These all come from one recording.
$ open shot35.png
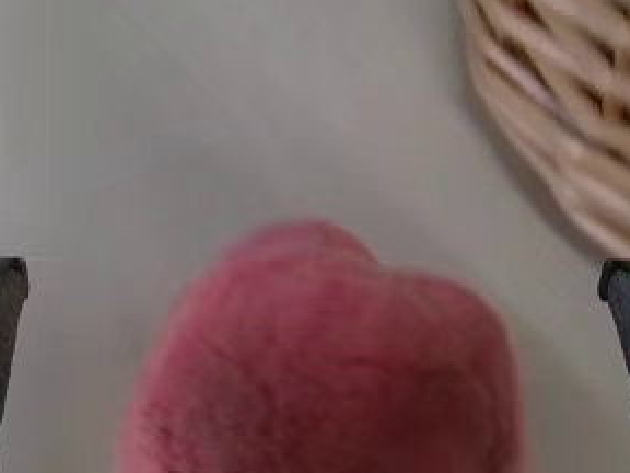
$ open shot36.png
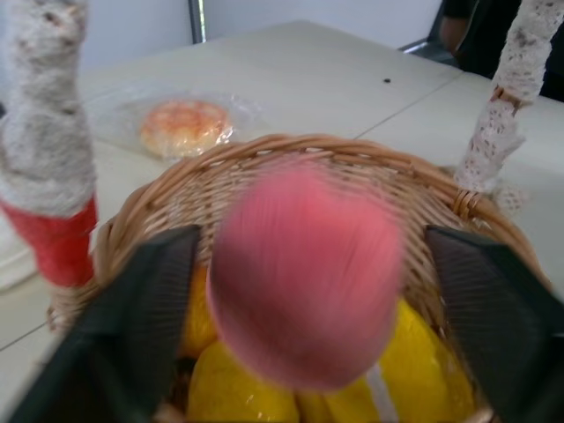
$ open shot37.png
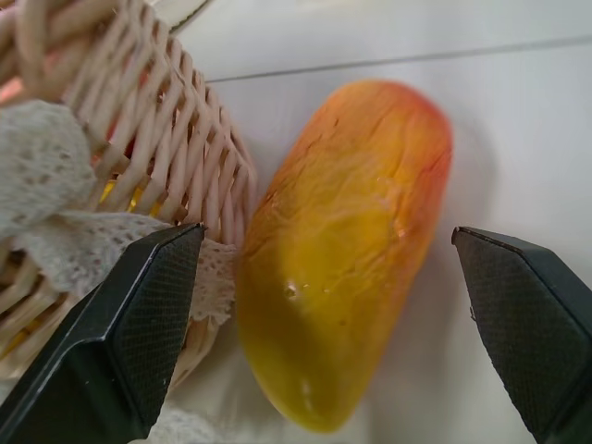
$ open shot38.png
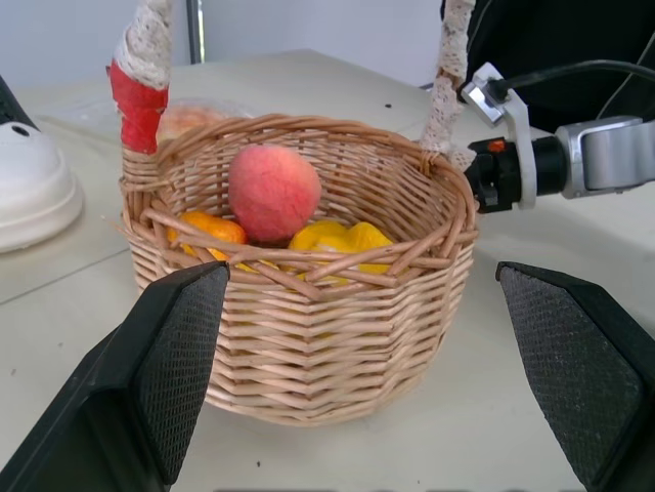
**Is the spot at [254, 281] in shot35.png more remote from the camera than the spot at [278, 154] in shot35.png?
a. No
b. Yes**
a. No

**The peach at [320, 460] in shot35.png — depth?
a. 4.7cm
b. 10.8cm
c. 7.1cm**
b. 10.8cm

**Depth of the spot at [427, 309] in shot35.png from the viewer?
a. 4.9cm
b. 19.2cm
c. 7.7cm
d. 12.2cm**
d. 12.2cm

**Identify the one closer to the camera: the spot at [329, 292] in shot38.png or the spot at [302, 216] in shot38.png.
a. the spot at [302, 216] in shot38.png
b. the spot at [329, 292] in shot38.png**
b. the spot at [329, 292] in shot38.png

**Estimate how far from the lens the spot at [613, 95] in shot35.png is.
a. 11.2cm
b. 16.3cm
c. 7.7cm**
b. 16.3cm

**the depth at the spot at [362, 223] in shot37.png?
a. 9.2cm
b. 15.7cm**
a. 9.2cm

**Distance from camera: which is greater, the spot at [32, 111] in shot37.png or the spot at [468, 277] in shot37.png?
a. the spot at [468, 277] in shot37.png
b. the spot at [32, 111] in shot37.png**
a. the spot at [468, 277] in shot37.png

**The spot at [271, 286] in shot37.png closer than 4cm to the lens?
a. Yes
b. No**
b. No

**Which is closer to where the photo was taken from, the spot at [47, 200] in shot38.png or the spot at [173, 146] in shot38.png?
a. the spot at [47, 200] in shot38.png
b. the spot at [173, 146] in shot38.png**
b. the spot at [173, 146] in shot38.png

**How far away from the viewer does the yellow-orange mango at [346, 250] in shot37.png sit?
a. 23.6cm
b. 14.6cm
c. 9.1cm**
c. 9.1cm

